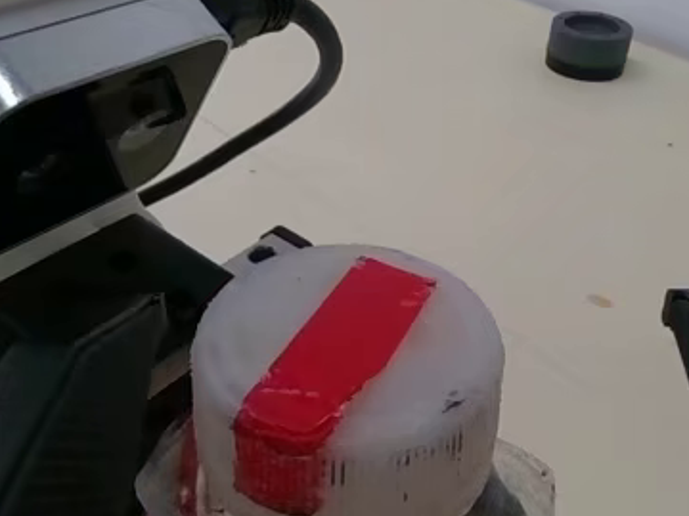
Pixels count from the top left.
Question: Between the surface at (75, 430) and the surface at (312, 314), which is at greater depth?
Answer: surface at (312, 314)

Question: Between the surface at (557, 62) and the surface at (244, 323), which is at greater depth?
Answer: surface at (557, 62)

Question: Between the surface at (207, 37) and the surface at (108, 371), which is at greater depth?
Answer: surface at (207, 37)

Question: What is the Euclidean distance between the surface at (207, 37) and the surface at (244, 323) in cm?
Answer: 4.3

